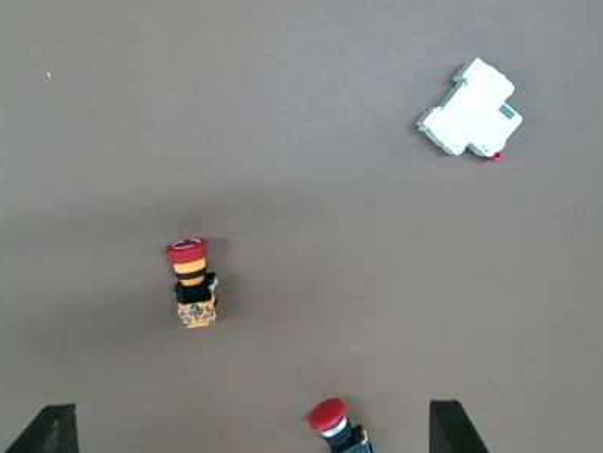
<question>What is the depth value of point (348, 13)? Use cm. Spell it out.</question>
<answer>Fifty-three centimetres.</answer>
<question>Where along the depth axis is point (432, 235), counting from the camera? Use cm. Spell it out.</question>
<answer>Fifty-six centimetres.</answer>
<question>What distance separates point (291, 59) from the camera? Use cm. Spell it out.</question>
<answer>Fifty-four centimetres.</answer>
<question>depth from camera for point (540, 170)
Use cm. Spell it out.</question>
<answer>Fifty-five centimetres.</answer>
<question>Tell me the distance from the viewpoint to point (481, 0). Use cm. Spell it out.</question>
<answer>Fifty-three centimetres.</answer>
